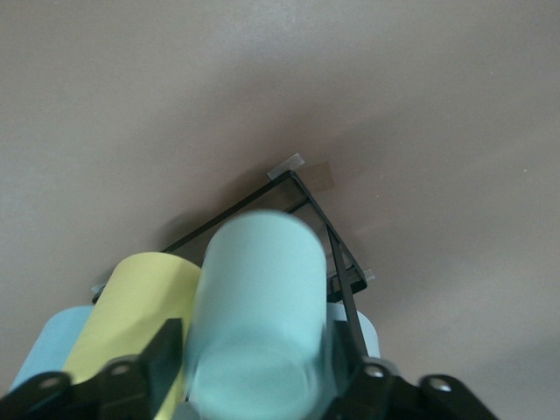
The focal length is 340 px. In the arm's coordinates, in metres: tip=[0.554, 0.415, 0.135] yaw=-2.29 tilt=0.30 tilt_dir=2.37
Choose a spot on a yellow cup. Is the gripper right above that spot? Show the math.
Yellow cup: at (143, 297)
Where the gripper would land: (259, 334)
Offset right in the image ≈ -0.067 m
Offset up in the image ≈ -0.002 m
Image right, in the arm's axes = (cos(yaw), sin(yaw)) = (cos(-2.29), sin(-2.29)) = (-0.659, -0.752)
Image up, in the arm's axes = (-sin(yaw), cos(yaw)) = (0.752, -0.659)
Move = offset right × image right + offset up × image up = -0.067 × (-0.659, -0.752) + (-0.002) × (0.752, -0.659) = (0.043, 0.052) m
Goal = tip + move = (0.554, 0.415) + (0.043, 0.052) = (0.597, 0.467) m
Length of the move = √(0.043² + 0.052²) = 0.067 m
Lined up (within 0.02 m)? 0.067 ≥ 0.02, so no
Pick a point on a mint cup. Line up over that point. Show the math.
Mint cup: at (258, 289)
Where the gripper would land: (259, 334)
Offset right in the image ≈ 0.002 m
Offset up in the image ≈ 0.035 m
Image right, in the arm's axes = (cos(yaw), sin(yaw)) = (cos(-2.29), sin(-2.29)) = (-0.659, -0.752)
Image up, in the arm's axes = (-sin(yaw), cos(yaw)) = (0.752, -0.659)
Move = offset right × image right + offset up × image up = 0.002 × (-0.659, -0.752) + 0.035 × (0.752, -0.659) = (0.025, -0.025) m
Goal = tip + move = (0.554, 0.415) + (0.025, -0.025) = (0.579, 0.390) m
Length of the move = √(0.025² + (-0.025)²) = 0.035 m
Lined up before moving (within 0.02 m)? 0.035 ≥ 0.02, so no
